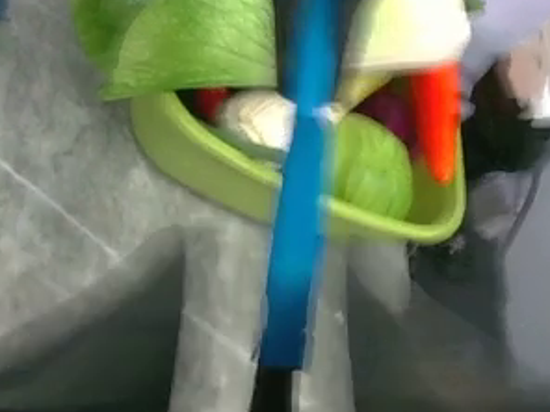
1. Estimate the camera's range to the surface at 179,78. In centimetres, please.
39.3 centimetres.
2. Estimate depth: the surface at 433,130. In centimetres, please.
54.9 centimetres.
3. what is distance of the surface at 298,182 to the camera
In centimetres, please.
14.3 centimetres.
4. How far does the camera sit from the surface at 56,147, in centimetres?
46.2 centimetres.
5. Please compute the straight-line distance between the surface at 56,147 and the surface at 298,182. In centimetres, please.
35.0 centimetres.
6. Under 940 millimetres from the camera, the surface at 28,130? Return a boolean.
True
